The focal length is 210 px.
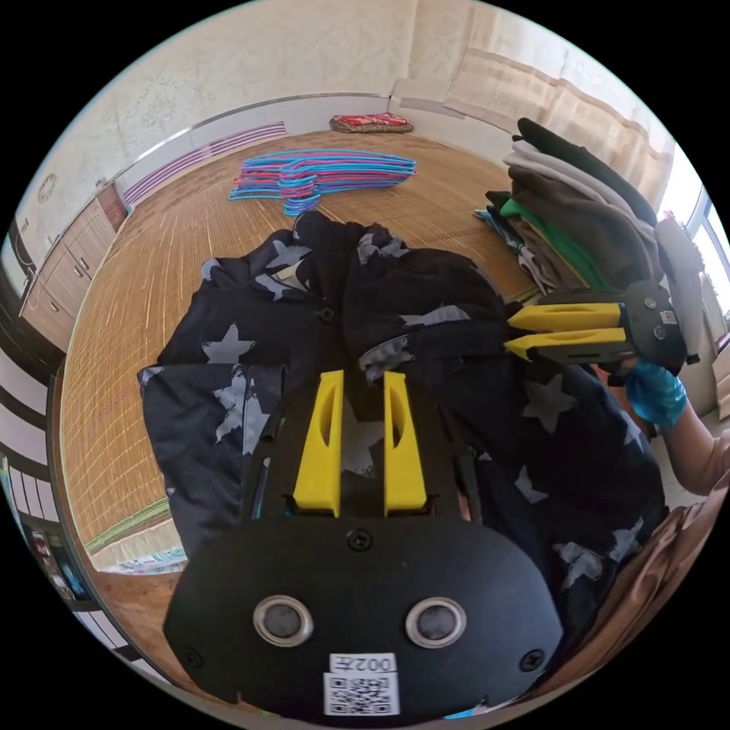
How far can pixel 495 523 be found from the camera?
161 millimetres

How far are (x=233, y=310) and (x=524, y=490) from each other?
17.21 inches

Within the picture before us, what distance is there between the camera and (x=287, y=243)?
0.319 metres

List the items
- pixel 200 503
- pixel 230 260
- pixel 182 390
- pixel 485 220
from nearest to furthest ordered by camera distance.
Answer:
1. pixel 200 503
2. pixel 182 390
3. pixel 230 260
4. pixel 485 220

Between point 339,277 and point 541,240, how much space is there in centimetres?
40.2

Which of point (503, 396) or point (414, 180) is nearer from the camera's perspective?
point (503, 396)

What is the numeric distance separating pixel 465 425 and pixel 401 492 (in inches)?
7.15

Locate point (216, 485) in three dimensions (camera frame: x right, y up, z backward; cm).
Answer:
(-15.8, -11.9, -17.1)

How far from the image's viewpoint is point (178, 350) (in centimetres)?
23.7

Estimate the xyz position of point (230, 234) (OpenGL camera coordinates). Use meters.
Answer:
(-0.314, 0.312, -0.368)

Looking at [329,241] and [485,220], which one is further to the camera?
[485,220]

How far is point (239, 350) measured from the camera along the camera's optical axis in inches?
9.55

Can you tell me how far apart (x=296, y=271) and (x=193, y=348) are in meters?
0.189

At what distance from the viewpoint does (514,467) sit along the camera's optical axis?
7.71 inches

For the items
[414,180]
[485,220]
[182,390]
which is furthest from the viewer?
[414,180]

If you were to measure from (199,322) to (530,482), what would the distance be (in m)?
0.486

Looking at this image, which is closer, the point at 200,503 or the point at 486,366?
the point at 200,503

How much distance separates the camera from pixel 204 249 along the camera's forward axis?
35.3 centimetres

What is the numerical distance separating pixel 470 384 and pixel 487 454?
0.268 feet

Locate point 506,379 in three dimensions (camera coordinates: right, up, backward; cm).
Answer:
(17.8, -1.0, -24.1)

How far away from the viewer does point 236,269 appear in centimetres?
29.4

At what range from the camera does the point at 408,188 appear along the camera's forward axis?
50.2 centimetres

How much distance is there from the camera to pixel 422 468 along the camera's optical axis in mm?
70
